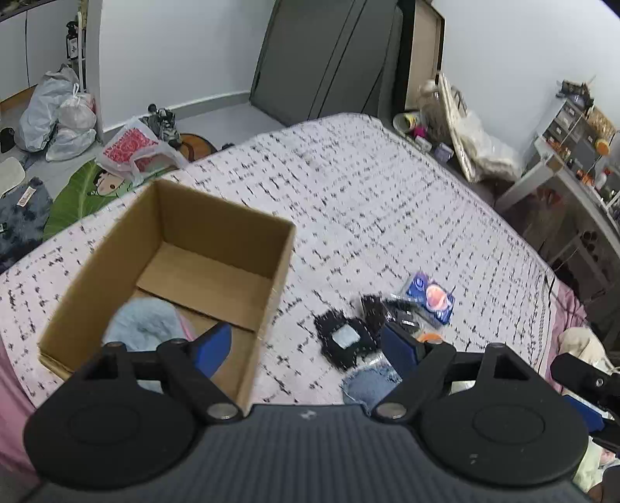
Prompt: How far away does the spot at pixel <514, 267> sit from the point where this was shot?
A: 7.6 inches B: 12.0 inches C: 18.9 inches D: 4.8 inches
Response: C: 18.9 inches

Prompt: In this picture, how far from the camera is the spot at pixel <198, 235>?
A: 11.6 inches B: 7.9 inches C: 17.1 inches D: 25.2 inches
Response: A: 11.6 inches

Prompt: Tell me the distance from the viewpoint to the spot at pixel <424, 137>.
A: 32.0 inches B: 47.5 inches
Response: A: 32.0 inches

Prompt: Can you tell if the spot at pixel <474, 183> is closer to the camera than the spot at pixel <69, 348>?
A: Yes B: No
Response: B: No

Prompt: How far away from the viewer does the spot at pixel <502, 66> sit?
A: 27.5 inches B: 14.9 inches
Response: A: 27.5 inches

